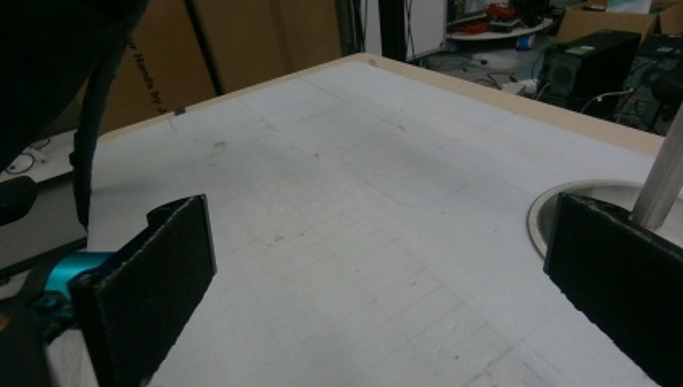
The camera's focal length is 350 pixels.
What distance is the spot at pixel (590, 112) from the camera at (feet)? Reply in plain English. Roughly 5 feet from the viewpoint.
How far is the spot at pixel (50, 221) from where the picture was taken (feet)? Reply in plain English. Looks like 6 feet.
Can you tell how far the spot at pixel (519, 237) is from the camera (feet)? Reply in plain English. Somewhere near 1 foot.
